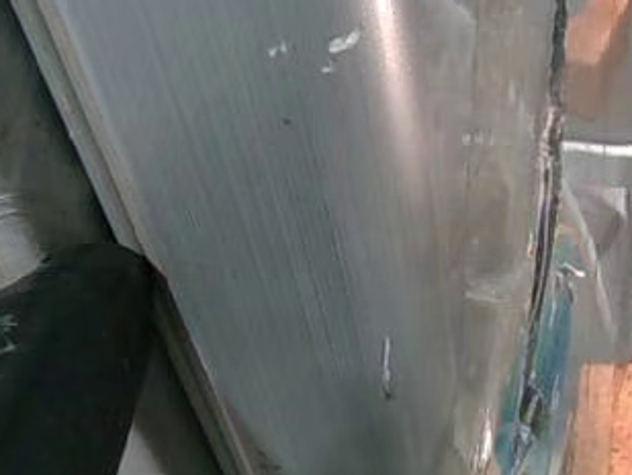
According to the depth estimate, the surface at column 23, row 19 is 7.6 centimeters from the camera.
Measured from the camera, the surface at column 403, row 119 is 7.4 centimeters away.
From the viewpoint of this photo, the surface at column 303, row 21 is 6.8 centimeters away.
